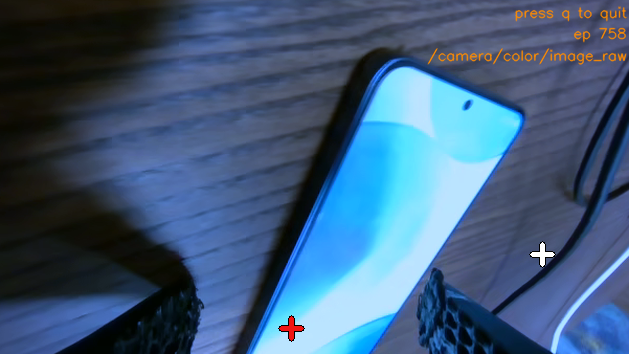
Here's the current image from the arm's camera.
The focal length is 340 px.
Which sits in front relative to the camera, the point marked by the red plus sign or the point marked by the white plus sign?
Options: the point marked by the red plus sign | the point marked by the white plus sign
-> the point marked by the red plus sign
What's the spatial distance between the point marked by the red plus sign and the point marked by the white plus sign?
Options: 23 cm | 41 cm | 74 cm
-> 23 cm
